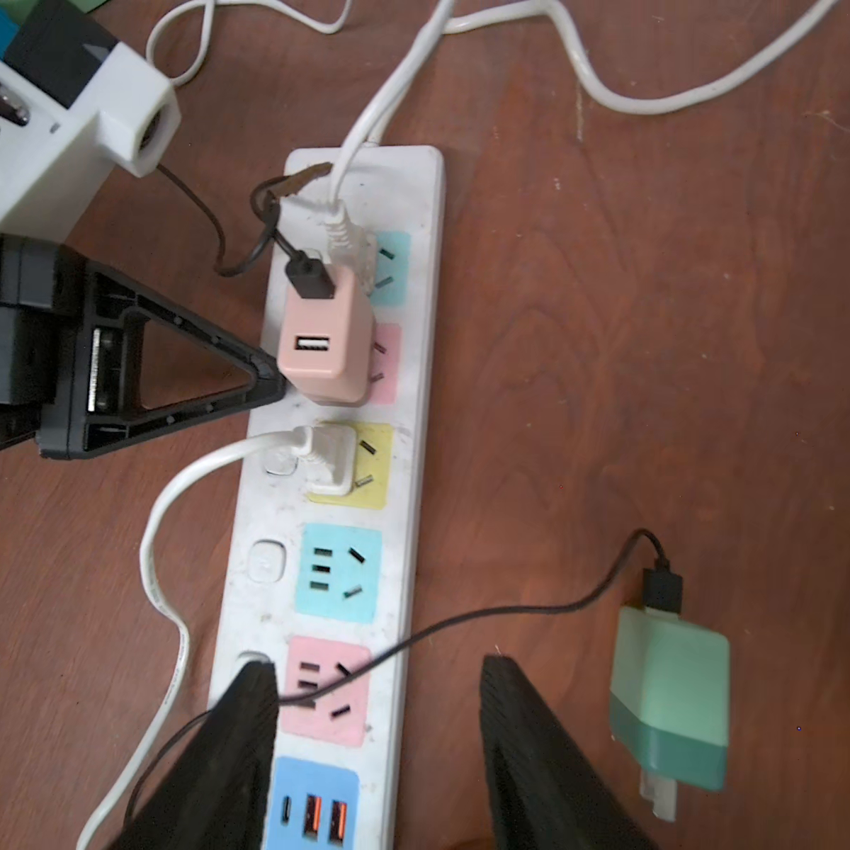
After rotating the image 180 degrees, would the plug at (326, 326) be shown lower than the long white rectangular power strip at (321, 553)? Answer in JSON. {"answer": "yes"}
After turning the picture upside down, would the green adapter at (671, 659) end up nearer the bottom edge than the plug at (326, 326)? Answer in JSON. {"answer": "no"}
If this photo were mirrored by mistake, on which side of the long white rectangular power strip at (321, 553) would the green adapter at (671, 659) appear, left or right? Answer in JSON. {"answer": "left"}
If the robot exchanged the positions of the long white rectangular power strip at (321, 553) and the green adapter at (671, 659), would the long white rectangular power strip at (321, 553) appear on the left or right of the green adapter at (671, 659)? Answer in JSON. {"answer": "right"}
